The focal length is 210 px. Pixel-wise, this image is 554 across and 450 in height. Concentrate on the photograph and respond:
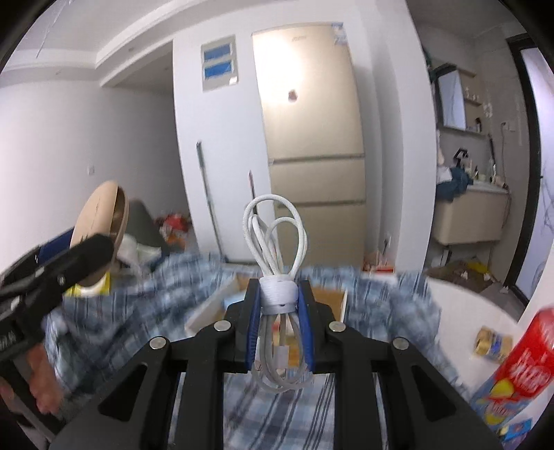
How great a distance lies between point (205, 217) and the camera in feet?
6.262

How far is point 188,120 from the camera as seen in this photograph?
158.4 cm

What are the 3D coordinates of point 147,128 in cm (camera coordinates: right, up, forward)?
(-200.0, 160.2, 258.9)

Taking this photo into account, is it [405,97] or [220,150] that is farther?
[220,150]

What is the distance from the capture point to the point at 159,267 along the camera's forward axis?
608 millimetres

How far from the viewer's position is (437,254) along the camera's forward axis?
1.531 metres

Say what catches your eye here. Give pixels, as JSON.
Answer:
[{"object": "red bottle", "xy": [519, 367]}, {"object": "small gold-wrapped pack", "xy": [492, 343]}, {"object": "bundled white cable", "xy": [277, 239]}]

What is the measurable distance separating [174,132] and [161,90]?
2.786 ft

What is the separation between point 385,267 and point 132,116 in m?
3.588

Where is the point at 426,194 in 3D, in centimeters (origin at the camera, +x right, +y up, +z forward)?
(91.5, 22.7, 105.0)

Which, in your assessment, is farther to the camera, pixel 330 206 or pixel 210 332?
pixel 330 206

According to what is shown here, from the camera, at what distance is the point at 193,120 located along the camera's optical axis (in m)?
1.577

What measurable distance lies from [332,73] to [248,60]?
87.8cm

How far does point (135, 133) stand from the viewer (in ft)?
7.880

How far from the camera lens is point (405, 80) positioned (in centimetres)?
82.3

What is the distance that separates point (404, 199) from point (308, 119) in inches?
28.57

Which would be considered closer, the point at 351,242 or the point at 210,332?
the point at 210,332

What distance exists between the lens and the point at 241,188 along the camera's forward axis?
68.14 inches
